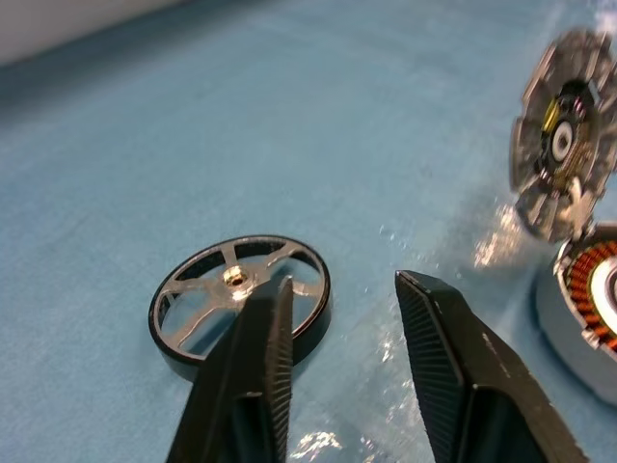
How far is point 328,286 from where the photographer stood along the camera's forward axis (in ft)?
0.600

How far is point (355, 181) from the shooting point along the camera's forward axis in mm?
265

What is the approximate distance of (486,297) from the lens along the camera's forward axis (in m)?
0.205

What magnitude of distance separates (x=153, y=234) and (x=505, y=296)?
214 mm

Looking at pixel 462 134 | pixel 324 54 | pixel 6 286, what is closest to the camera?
pixel 6 286

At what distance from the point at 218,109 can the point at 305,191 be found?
0.412 feet

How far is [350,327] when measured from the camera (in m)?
0.194

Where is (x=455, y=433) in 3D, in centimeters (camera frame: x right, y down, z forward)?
(2.6, 3.5, 6.6)

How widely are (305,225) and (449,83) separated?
0.666 feet

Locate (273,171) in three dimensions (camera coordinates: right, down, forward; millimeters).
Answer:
(-26, -46, 275)

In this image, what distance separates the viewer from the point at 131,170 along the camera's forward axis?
0.285m

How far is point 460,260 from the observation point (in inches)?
8.69

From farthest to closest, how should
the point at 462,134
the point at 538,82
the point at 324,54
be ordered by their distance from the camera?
1. the point at 324,54
2. the point at 462,134
3. the point at 538,82

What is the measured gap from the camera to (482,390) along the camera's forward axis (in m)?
0.062

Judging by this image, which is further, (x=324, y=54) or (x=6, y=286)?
(x=324, y=54)

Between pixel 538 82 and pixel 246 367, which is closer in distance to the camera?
pixel 246 367

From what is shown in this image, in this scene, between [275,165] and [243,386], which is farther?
[275,165]

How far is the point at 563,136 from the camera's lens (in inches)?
6.47

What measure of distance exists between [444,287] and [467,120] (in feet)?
0.859

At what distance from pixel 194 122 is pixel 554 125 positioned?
0.847 ft

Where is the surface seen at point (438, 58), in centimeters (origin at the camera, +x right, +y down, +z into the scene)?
(12.4, -16.9, 36.1)

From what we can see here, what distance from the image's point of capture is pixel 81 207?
265 mm

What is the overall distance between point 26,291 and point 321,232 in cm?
18.0
